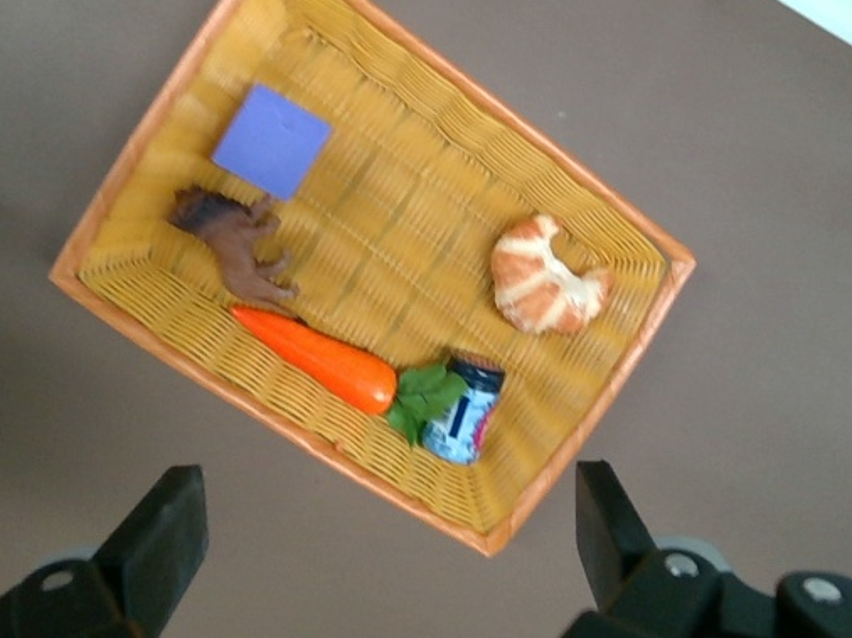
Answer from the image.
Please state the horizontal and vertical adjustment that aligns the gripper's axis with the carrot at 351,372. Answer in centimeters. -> To line the gripper up with the carrot at 351,372 in its own frame, it should move 5.1 cm to the left and 8.4 cm down.
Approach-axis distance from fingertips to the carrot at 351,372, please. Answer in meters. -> Only counting the approach direction, the carrot at 351,372 is forward of the fingertip plane by 0.331 m.
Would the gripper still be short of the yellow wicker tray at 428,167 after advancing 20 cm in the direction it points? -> yes
